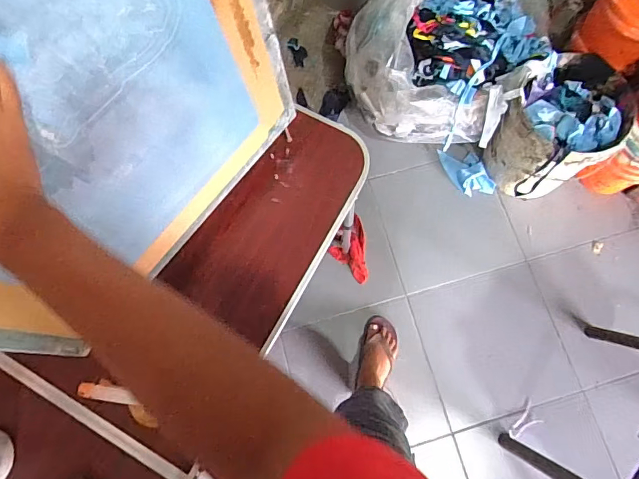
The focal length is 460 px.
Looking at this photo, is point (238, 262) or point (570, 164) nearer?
point (238, 262)

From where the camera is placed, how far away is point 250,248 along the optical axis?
2.506 ft

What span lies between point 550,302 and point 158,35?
1337mm

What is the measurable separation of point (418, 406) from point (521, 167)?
30.05 inches

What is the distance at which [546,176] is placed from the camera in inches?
48.49

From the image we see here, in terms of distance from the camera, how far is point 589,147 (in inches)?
45.21

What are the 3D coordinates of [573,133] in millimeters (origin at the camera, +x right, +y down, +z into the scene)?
(658, -274, 1143)

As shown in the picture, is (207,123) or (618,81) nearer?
(207,123)

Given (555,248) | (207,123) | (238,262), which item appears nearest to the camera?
(207,123)

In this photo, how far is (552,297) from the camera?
137.6 centimetres

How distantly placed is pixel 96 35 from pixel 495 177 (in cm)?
129.3

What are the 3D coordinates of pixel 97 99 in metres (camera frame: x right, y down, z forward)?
(-0.198, -0.126, 0.409)

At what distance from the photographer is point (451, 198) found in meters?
1.478

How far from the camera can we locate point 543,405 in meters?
1.345

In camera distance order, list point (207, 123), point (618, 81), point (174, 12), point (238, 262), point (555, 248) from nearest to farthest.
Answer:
1. point (174, 12)
2. point (207, 123)
3. point (238, 262)
4. point (618, 81)
5. point (555, 248)

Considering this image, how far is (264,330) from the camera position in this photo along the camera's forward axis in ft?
2.400

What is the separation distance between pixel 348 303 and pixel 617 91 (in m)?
0.955

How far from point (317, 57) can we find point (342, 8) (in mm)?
213

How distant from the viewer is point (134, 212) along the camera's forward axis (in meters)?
0.556

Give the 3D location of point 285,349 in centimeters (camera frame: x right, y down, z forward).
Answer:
(-9.6, 31.2, 133.5)

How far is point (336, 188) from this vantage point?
775 millimetres

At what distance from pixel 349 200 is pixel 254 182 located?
0.547 ft

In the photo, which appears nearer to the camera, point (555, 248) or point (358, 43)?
point (358, 43)
